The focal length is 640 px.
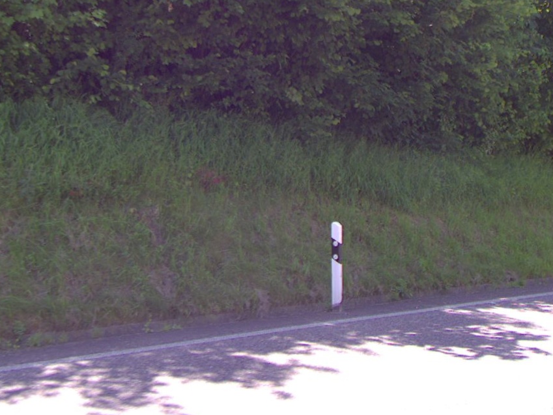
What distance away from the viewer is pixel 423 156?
1430cm

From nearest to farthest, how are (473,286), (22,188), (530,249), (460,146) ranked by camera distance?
(22,188) < (473,286) < (530,249) < (460,146)

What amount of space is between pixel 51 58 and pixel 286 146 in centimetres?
430

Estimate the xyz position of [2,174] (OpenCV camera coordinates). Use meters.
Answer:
(-3.37, -0.38, 7.52)

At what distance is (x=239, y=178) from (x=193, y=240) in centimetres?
198

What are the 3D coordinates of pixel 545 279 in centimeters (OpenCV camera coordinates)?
(448, 115, 1152)

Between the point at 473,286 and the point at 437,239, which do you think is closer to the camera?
the point at 473,286

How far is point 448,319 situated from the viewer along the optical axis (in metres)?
7.65

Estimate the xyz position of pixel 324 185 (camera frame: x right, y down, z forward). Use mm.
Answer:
(799, -377, 11377)

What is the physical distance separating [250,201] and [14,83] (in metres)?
3.98

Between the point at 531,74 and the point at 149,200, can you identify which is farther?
the point at 531,74

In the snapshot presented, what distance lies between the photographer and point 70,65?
370 inches

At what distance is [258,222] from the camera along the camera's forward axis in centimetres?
953

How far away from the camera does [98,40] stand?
9.74 m

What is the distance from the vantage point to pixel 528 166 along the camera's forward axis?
1590 centimetres

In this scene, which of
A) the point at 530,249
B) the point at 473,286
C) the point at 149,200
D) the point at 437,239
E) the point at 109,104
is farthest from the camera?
the point at 530,249

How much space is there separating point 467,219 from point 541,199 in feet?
11.9

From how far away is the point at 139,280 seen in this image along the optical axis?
7422 millimetres

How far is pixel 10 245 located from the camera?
6817mm

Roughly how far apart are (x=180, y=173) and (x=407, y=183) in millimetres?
5148

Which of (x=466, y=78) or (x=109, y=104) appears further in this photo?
(x=466, y=78)

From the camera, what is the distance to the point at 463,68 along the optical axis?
15.8 m

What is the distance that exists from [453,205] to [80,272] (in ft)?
28.3
